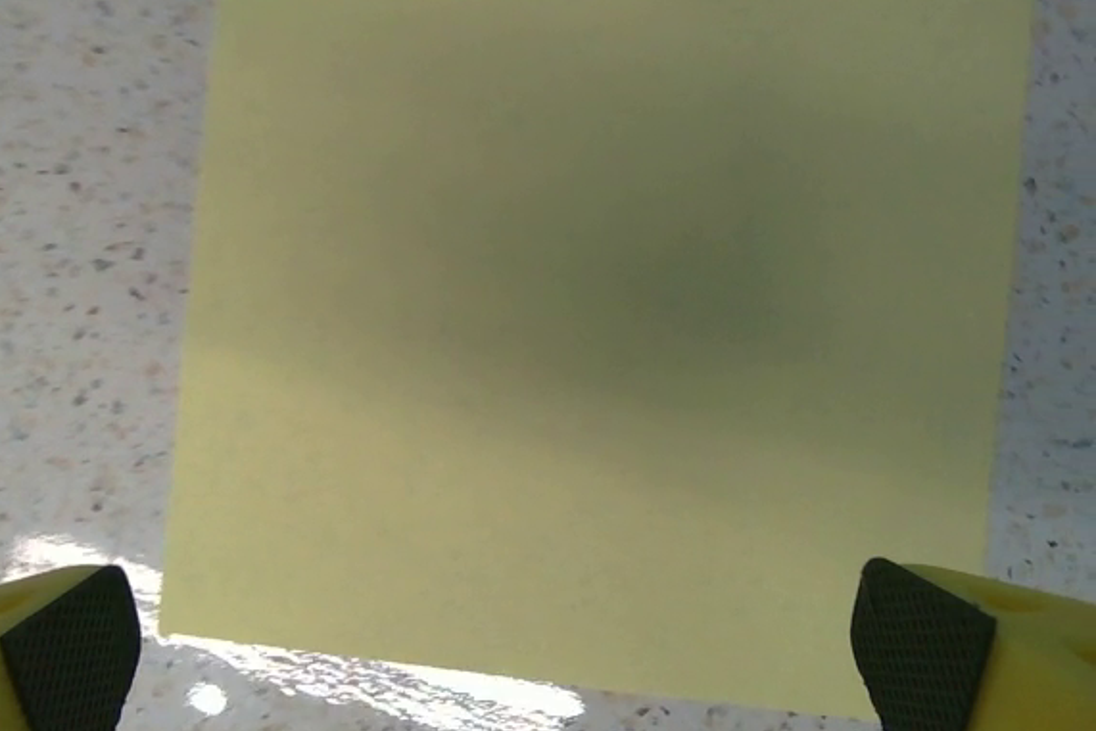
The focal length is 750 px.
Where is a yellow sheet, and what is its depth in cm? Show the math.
Position in the image: (607, 212)
Edge pixels: (196, 239), (1005, 312)
Span in the image = sqrt((1005 - 196)^2 + (312 - 239)^2) = 812 px
True span: about 19.5 cm
Depth = focal length * true span / span in the image = 750 * 19.5 / 812 = 18.0 cm
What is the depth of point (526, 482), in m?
0.18
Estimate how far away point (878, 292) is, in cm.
17.6
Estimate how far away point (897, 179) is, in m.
0.18
